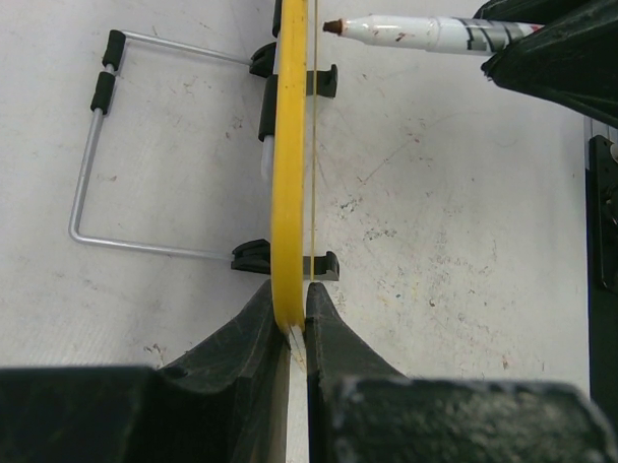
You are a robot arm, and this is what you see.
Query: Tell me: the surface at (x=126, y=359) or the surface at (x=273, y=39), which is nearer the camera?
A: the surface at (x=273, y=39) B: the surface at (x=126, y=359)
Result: B: the surface at (x=126, y=359)
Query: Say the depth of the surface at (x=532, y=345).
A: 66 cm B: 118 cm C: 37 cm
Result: C: 37 cm
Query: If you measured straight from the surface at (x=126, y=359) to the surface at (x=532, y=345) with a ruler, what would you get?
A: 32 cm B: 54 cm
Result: A: 32 cm
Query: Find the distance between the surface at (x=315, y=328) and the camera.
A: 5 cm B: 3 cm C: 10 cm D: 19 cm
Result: C: 10 cm
